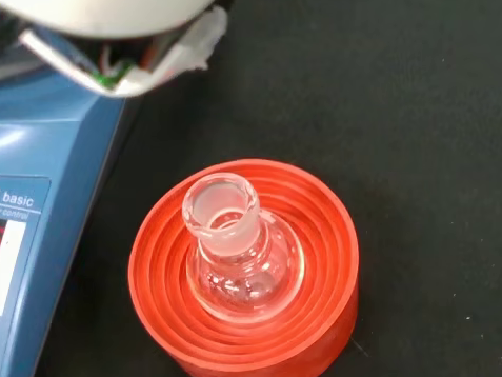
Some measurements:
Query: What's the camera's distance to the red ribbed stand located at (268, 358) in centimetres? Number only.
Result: 24.7
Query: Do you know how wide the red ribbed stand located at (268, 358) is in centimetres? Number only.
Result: 10.2
